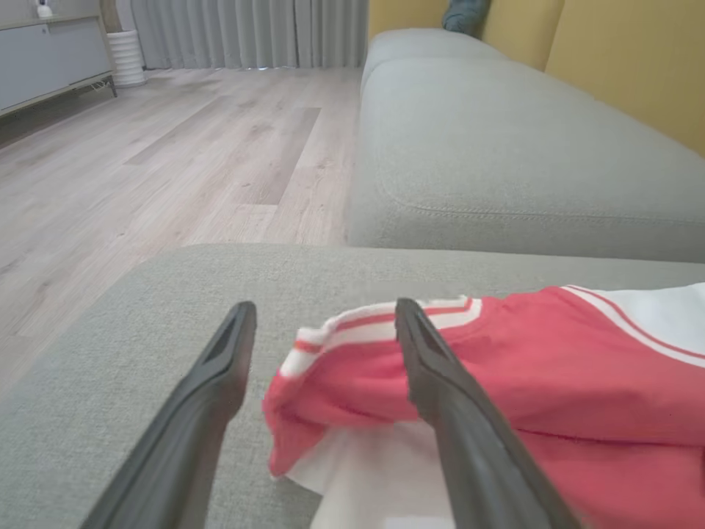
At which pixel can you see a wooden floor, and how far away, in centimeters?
[37, 198], 117.7 centimeters

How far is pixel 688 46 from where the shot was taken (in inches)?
27.68

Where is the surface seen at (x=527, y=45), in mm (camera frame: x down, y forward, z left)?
(-835, 1424, -665)

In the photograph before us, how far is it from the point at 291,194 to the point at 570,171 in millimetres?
888

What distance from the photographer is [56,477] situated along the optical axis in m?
0.155

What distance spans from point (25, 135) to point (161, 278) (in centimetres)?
224.4

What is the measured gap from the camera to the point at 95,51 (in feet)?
7.151

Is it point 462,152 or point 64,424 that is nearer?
point 64,424

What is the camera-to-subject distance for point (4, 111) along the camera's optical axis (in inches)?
62.07

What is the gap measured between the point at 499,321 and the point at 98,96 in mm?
3146

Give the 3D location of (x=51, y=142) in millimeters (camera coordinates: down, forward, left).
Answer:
(-615, 1652, 1494)

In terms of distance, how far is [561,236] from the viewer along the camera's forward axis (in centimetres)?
45.8

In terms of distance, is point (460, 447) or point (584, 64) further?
point (584, 64)

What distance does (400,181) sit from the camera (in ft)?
1.674

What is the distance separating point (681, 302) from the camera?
0.255m

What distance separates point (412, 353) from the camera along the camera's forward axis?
0.289 ft

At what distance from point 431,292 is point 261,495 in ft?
0.576

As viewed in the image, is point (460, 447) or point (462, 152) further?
point (462, 152)
